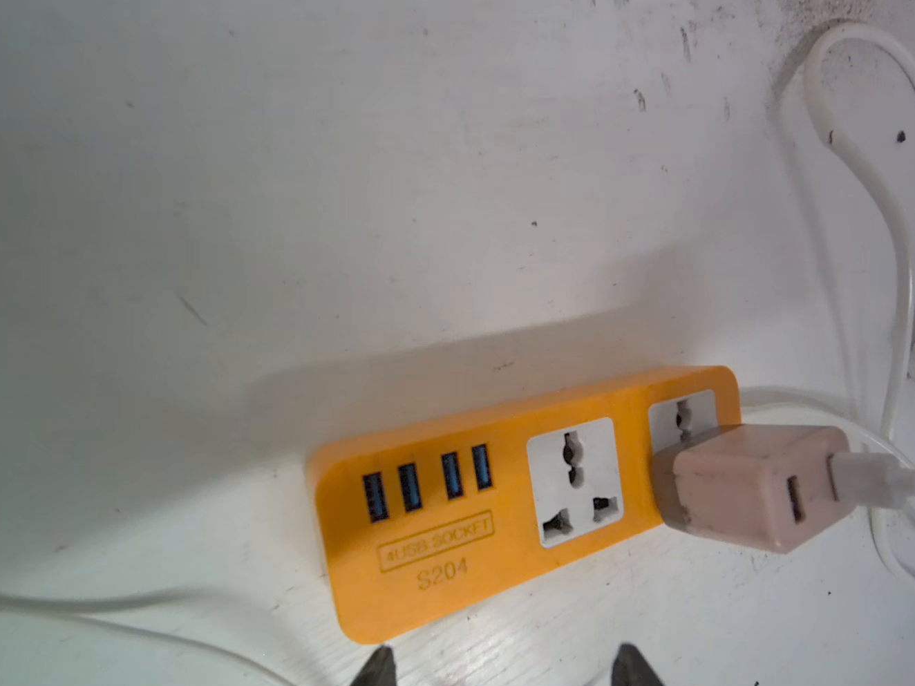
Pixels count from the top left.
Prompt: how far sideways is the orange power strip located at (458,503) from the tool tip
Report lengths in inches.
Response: 0.6 inches to the left

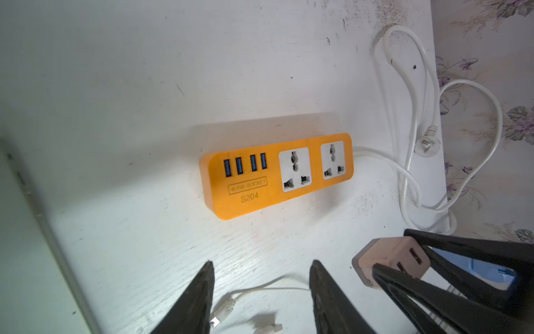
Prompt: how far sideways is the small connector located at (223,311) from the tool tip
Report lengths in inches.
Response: 1.4 inches to the left

